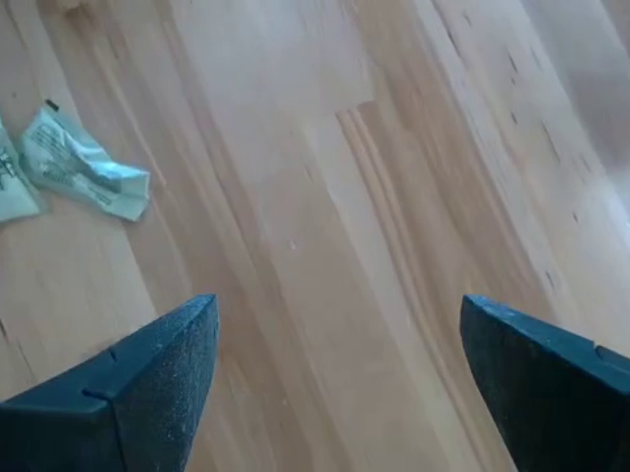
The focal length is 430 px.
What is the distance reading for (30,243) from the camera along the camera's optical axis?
0.169 m

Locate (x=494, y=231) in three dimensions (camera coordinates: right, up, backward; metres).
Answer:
(0.084, 0.002, -0.202)

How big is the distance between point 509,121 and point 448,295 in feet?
0.304

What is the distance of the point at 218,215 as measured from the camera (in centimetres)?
18.3

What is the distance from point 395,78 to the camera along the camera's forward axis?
0.205 m

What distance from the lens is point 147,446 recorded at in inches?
2.69

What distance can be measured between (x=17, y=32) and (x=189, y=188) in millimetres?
101

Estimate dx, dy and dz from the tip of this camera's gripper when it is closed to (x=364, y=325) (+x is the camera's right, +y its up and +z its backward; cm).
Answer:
(1.4, -2.0, -7.7)

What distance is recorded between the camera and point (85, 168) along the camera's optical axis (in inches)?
6.70

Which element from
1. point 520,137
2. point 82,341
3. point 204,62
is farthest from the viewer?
point 520,137

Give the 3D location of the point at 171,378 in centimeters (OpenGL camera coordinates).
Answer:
(-2.6, -2.6, -7.7)

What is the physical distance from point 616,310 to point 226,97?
0.210 metres

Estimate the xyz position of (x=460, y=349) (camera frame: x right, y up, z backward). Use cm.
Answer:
(6.5, -5.1, -19.2)

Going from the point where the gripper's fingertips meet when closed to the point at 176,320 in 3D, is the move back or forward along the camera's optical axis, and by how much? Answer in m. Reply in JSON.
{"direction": "back", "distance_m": 0.021}

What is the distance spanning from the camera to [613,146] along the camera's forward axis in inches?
8.62

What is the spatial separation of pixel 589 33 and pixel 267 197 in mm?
192

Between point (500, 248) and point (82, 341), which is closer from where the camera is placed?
point (82, 341)

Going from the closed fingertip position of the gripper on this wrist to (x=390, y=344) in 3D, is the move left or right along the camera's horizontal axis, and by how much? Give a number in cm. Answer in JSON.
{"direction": "right", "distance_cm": 2.5}

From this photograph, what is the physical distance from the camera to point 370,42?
0.205 metres

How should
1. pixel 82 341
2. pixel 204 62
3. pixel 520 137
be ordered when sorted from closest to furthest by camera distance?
pixel 82 341 → pixel 204 62 → pixel 520 137

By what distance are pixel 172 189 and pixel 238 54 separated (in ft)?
0.229

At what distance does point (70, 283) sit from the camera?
169mm

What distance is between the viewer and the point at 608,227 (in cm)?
21.2

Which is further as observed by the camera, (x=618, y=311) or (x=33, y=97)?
(x=618, y=311)

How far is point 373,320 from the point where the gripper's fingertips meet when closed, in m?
0.082

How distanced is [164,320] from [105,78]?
0.141 metres

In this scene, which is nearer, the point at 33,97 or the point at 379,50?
the point at 33,97
